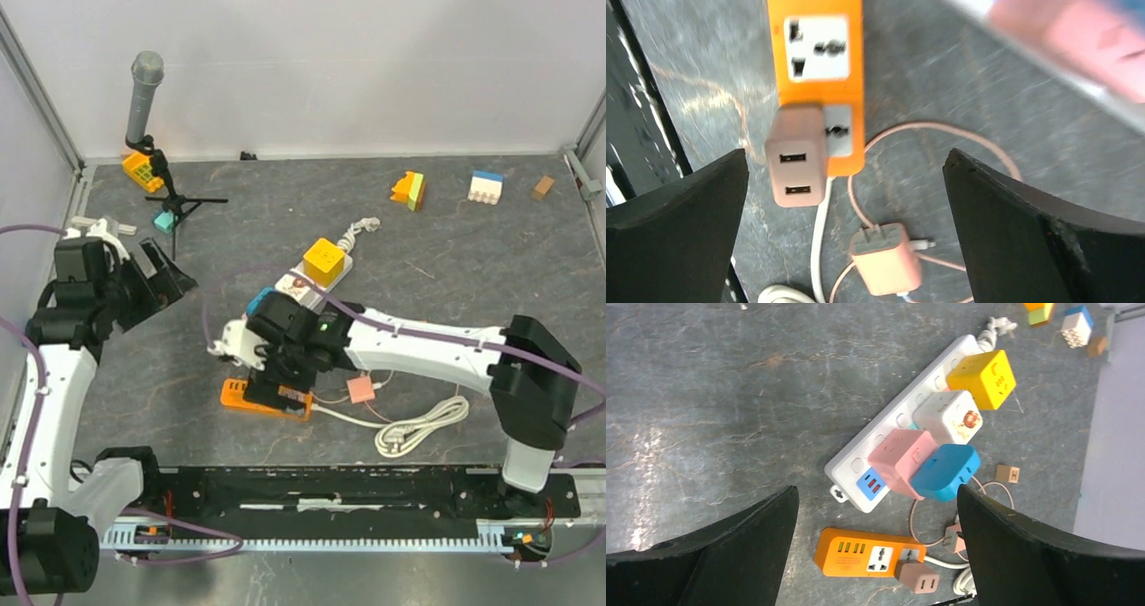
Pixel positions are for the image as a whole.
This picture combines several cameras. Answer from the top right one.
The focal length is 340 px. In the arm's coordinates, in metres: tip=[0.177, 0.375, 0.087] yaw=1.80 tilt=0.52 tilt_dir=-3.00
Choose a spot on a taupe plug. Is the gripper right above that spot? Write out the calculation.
Taupe plug: pixel (796, 157)
Spot straight below the gripper: (843, 114)
Error right in the image ≈ -0.023 m
Error up in the image ≈ -0.006 m
Image right, in the arm's axes = (cos(yaw), sin(yaw)) = (cos(1.80), sin(1.80)) = (-0.227, 0.974)
Image up, in the arm's axes = (-sin(yaw), cos(yaw)) = (-0.974, -0.227)
Move = error right × image right + error up × image up = -0.023 × (-0.227, 0.974) + (-0.006) × (-0.974, -0.227) = (0.011, -0.021) m
Target = tip + move = (0.177, 0.375) + (0.011, -0.021) = (0.188, 0.354) m
Distance to move = √(0.011² + (-0.021)²) = 0.024 m
Lined up (within 0.02 m)? 0.024 ≥ 0.02, so no
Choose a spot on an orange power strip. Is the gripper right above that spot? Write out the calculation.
Orange power strip: pixel (813, 30)
Spot straight below the gripper: (843, 114)
Error right in the image ≈ -0.016 m
Error up in the image ≈ 0.048 m
Image right, in the arm's axes = (cos(yaw), sin(yaw)) = (cos(1.80), sin(1.80)) = (-0.227, 0.974)
Image up, in the arm's axes = (-sin(yaw), cos(yaw)) = (-0.974, -0.227)
Move = error right × image right + error up × image up = -0.016 × (-0.227, 0.974) + 0.048 × (-0.974, -0.227) = (-0.043, -0.026) m
Target = tip + move = (0.177, 0.375) + (-0.043, -0.026) = (0.134, 0.349) m
Distance to move = √((-0.043)² + (-0.026)²) = 0.050 m
Lined up (within 0.02 m)? 0.050 ≥ 0.02, so no
